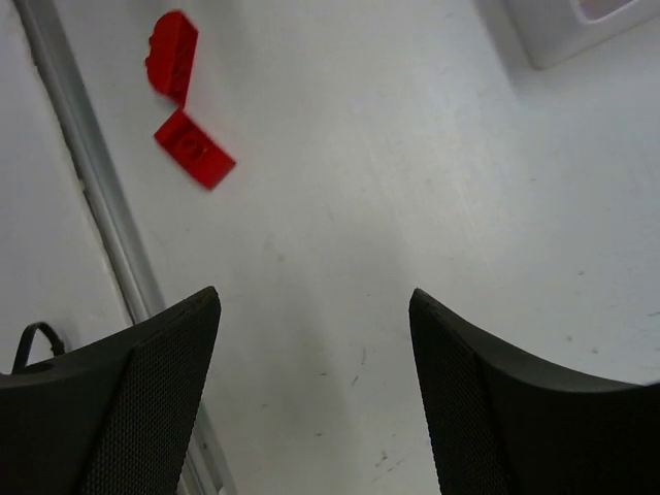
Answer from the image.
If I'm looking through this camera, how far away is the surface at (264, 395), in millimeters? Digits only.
333
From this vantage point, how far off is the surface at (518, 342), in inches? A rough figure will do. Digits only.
12
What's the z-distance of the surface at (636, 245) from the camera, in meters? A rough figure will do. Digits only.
0.31
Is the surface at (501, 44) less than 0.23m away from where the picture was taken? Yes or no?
no
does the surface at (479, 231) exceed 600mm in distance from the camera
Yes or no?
no
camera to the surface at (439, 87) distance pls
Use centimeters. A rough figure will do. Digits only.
31
